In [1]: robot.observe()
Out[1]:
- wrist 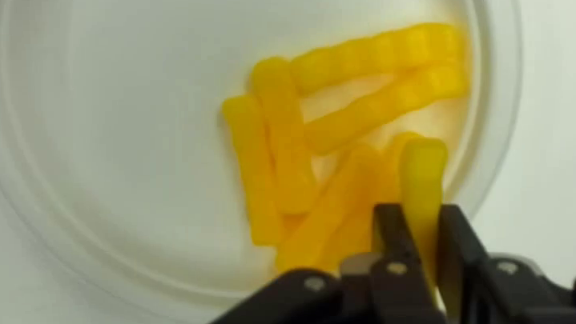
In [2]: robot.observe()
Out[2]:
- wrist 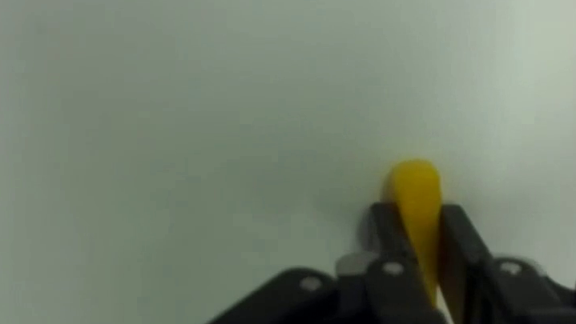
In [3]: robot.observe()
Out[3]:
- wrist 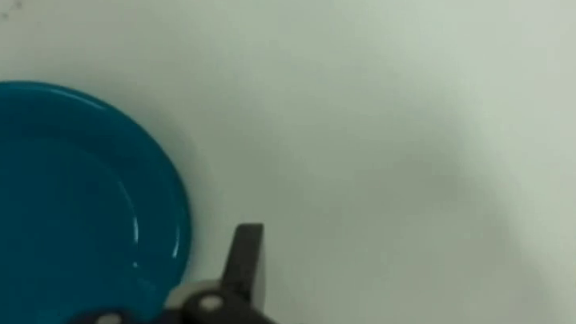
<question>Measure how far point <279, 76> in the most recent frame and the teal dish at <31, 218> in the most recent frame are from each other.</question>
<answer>Around 9.5 cm</answer>
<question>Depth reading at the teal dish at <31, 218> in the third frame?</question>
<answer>Around 19.7 cm</answer>
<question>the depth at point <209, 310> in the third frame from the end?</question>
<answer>Around 21.1 cm</answer>
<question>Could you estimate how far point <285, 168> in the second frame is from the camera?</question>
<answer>Around 16.9 cm</answer>
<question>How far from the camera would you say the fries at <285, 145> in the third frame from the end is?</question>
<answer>Around 18.9 cm</answer>
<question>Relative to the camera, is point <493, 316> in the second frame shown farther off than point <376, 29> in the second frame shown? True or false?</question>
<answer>False</answer>
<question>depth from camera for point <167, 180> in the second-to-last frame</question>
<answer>Around 17.1 cm</answer>
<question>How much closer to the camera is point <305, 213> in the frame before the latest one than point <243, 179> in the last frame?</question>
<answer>2.9 cm</answer>
